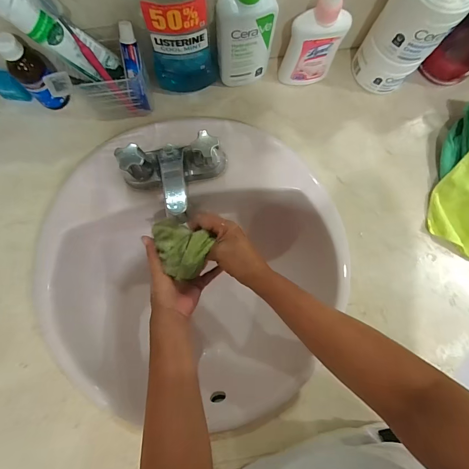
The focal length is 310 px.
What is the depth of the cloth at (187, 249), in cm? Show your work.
Edge pixels: (153, 239), (215, 239)
Physical size ≈ 8.6 cm
Apparent size = 215 - 153 = 62 px
Distance = focal length · physical size / apparent size = 310 · 8.6 / 62 = 43.0 cm
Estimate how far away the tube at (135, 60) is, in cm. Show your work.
Edge pixels: (124, 20), (144, 111)
Physical size ≈ 13.4 cm
Apparent size = √((144 - 124)² + (111 - 20)²) = 93 px
Distance = focal length · physical size / apparent size = 310 · 13.4 / 93 = 44.7 cm
